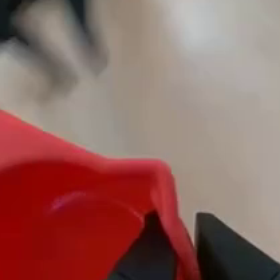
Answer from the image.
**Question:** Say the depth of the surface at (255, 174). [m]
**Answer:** About 0.325 meters

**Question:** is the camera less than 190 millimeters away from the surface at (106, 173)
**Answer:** Yes

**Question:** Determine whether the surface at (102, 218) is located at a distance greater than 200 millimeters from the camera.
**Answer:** No

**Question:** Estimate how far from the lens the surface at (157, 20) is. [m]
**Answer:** About 0.470 meters

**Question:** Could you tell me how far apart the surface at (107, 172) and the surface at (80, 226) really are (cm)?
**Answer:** About 1.9 centimeters

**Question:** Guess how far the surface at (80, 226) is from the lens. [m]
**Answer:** About 0.114 meters

